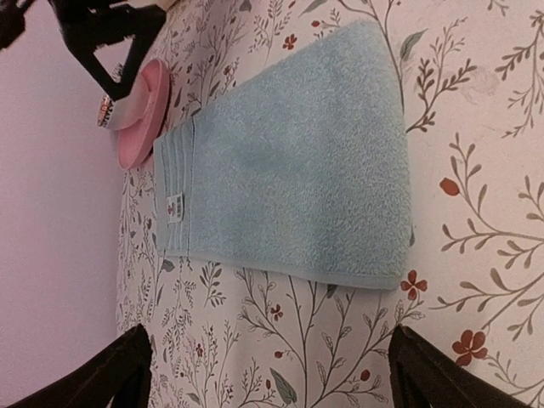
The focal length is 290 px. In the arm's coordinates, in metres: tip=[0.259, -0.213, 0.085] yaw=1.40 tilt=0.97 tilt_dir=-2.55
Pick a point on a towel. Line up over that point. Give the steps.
Towel: at (284, 178)
Spot straight below the gripper: (372, 310)
Offset right in the image ≈ -0.060 m
Offset up in the image ≈ 0.086 m
Image right, in the arm's axes = (cos(yaw), sin(yaw)) = (cos(1.40), sin(1.40)) = (0.170, 0.985)
Image up, in the arm's axes = (-sin(yaw), cos(yaw)) = (-0.985, 0.170)
Move = offset right × image right + offset up × image up = -0.060 × (0.170, 0.985) + 0.086 × (-0.985, 0.170) = (-0.095, -0.044) m
Target = tip + move = (0.259, -0.213) + (-0.095, -0.044) = (0.164, -0.257) m
Length of the move = √((-0.095)² + (-0.044)²) = 0.105 m
Lined up to begin with (within 0.02 m)? 0.105 ≥ 0.02, so no
